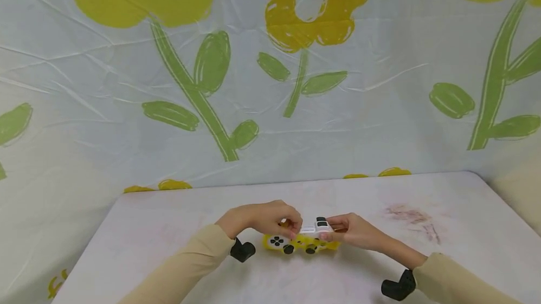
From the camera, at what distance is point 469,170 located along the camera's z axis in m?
0.676

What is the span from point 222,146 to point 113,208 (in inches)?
14.63

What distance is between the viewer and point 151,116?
574 mm

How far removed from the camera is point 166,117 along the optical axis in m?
0.579

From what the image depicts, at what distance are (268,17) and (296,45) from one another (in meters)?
0.069

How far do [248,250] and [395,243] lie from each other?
249mm

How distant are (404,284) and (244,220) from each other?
0.898 feet

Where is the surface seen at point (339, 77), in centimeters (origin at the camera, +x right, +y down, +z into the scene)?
(14.0, -16.5, 50.9)

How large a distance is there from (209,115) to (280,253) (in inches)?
14.58

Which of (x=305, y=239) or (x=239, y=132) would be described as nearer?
(x=305, y=239)

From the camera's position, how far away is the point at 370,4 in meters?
0.424

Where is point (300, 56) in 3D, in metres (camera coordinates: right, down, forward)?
(0.056, -0.195, 0.477)

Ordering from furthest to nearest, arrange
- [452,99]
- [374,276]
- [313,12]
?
[452,99], [374,276], [313,12]

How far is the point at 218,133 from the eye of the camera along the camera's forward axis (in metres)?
0.611

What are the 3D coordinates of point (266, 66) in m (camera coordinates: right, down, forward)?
(-0.007, -0.180, 0.491)

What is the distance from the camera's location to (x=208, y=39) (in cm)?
47.0

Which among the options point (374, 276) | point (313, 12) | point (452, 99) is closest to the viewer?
point (313, 12)

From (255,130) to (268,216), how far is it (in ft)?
0.773

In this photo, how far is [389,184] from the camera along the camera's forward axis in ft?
2.253

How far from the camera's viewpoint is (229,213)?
42.7cm

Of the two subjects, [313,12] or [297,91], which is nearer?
[313,12]

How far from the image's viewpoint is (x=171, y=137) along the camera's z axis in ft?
2.043
